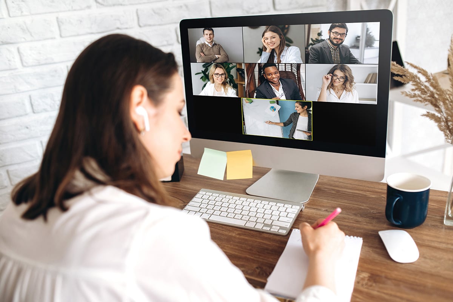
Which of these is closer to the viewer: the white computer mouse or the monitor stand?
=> white computer mouse
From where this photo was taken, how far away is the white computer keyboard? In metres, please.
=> 1.48
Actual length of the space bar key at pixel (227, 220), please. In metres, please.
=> 0.09
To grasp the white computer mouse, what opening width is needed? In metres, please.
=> 0.06
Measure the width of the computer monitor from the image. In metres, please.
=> 0.50
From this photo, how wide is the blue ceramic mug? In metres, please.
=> 0.09
